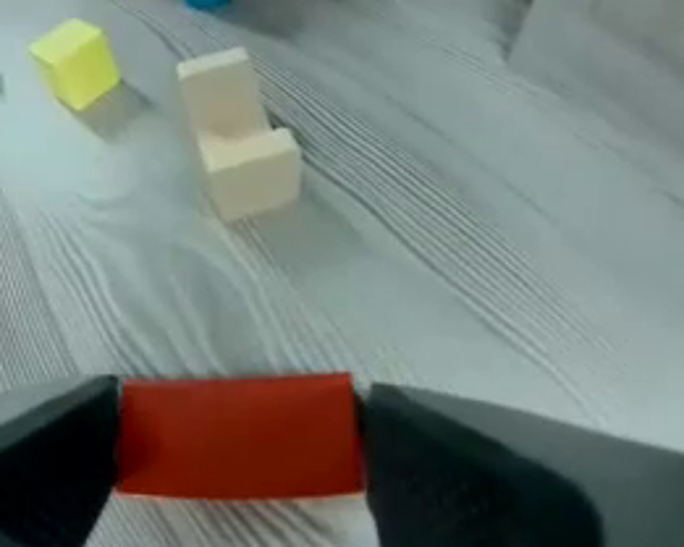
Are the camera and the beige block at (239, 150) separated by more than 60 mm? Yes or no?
Yes
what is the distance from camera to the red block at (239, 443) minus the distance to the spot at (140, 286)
-23 mm
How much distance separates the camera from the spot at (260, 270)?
131 mm
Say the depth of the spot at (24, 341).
108 mm
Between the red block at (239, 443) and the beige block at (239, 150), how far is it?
87 mm
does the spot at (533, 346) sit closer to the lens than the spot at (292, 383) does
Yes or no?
No
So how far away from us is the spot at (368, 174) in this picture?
153 mm
